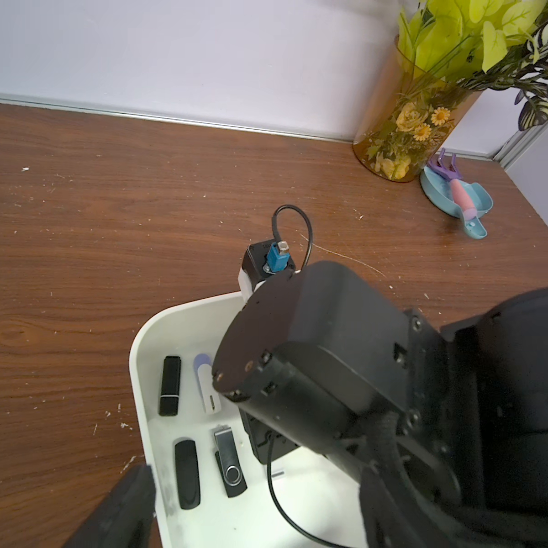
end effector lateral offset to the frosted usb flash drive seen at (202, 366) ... left by 5.9 centimeters
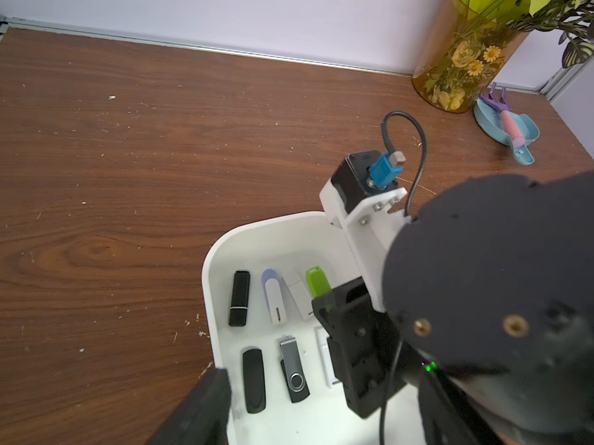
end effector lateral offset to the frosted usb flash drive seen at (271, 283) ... left by 6.2 centimeters
